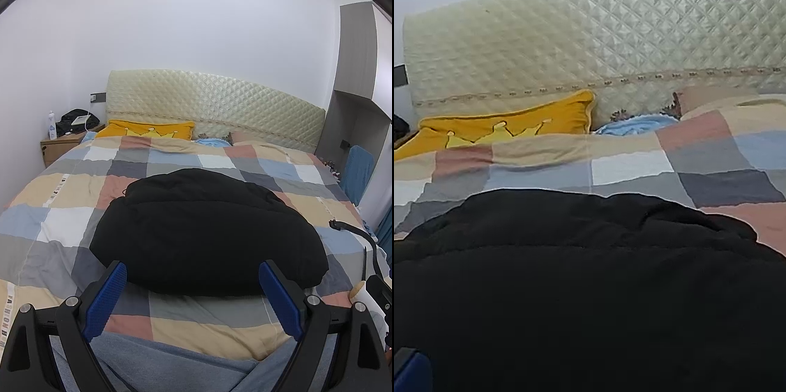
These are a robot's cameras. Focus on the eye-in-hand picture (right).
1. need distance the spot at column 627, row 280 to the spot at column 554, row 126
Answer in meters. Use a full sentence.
Measured point to point, the spot at column 627, row 280 and the spot at column 554, row 126 are 0.92 meters apart.
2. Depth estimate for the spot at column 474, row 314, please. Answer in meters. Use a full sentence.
The picture puts the spot at column 474, row 314 at a depth of 0.34 meters.
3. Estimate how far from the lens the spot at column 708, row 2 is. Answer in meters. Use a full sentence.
The spot at column 708, row 2 lies at roughly 1.24 meters from the camera.
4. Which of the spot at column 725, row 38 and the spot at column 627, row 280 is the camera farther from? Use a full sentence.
Of the spot at column 725, row 38 and the spot at column 627, row 280, the one with the larger depth is the spot at column 725, row 38.
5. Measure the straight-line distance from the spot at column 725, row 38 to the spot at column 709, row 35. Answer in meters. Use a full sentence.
The actual distance between the spot at column 725, row 38 and the spot at column 709, row 35 is close to 0.05 meters.
